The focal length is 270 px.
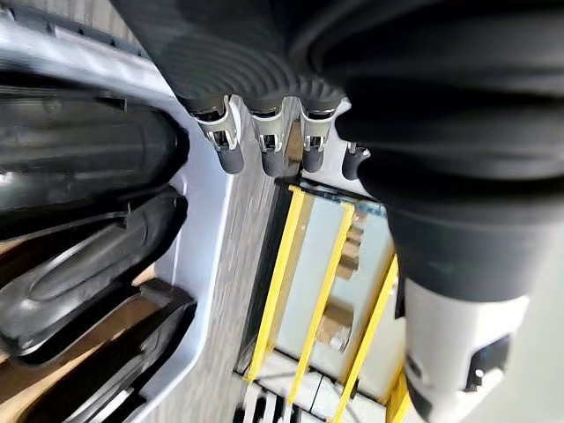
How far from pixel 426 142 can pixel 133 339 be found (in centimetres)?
45.8

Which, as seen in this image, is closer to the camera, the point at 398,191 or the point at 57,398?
the point at 398,191

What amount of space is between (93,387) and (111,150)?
11.64 inches

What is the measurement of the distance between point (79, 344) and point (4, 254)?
148 mm

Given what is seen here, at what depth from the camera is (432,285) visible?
6.1 cm

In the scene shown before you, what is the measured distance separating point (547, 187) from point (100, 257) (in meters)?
0.434

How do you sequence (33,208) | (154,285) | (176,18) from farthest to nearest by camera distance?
(154,285), (33,208), (176,18)

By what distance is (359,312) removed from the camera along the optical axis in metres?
1.383

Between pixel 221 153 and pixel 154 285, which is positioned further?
pixel 154 285

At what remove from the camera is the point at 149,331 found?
412 millimetres

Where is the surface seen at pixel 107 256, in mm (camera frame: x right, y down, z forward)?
(-244, 39, 376)

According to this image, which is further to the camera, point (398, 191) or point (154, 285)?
point (154, 285)

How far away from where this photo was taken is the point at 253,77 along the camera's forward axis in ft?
0.273

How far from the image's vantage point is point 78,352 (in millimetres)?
345

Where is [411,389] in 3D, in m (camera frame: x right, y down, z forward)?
(0.034, 0.045, 0.077)

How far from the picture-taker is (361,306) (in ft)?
4.517

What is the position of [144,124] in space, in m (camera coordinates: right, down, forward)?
(-0.193, -0.138, 0.370)

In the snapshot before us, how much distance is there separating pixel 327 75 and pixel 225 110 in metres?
0.077

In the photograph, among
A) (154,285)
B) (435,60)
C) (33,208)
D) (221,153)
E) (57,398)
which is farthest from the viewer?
(154,285)

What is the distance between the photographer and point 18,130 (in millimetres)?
253

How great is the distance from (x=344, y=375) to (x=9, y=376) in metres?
1.484

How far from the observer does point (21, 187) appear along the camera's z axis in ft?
0.875

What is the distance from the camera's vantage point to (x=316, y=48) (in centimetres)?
5.9
